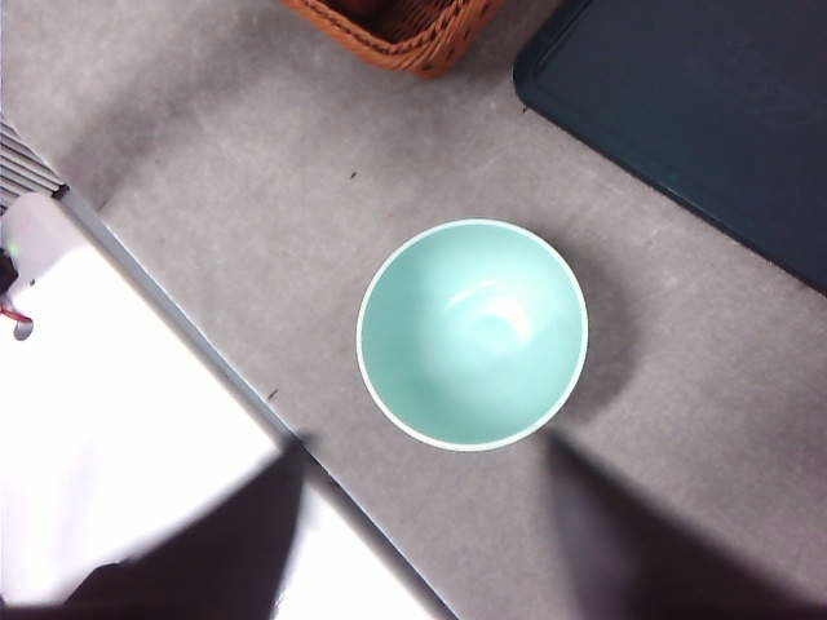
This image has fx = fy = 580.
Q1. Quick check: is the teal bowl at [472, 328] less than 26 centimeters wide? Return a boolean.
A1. true

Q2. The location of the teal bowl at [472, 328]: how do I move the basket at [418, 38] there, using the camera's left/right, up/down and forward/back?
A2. right: 3.2 centimeters, then down: 16.7 centimeters, then forward: 1.1 centimeters

